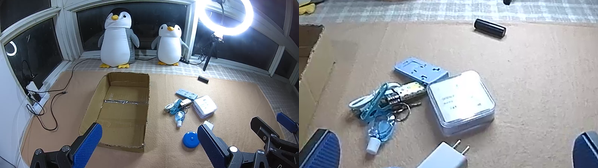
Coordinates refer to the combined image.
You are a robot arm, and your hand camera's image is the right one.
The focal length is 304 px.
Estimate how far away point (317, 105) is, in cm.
38.7
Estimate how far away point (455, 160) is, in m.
0.299
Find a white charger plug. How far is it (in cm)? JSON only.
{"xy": [440, 167], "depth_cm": 29.4}
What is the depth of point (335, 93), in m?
0.404
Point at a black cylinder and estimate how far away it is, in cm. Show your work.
Location: (489, 27)
Endpoints: (474, 23), (505, 34)
Size in the image = √((505 - 474)² + (34 - 23)²) = 33 px
Real size ≈ 5.5 cm
Distance = focal length × real size / size in the image = 304 × 5.5 / 33 = 50.7 cm
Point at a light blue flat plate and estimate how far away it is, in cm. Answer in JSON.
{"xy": [421, 72], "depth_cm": 41.3}
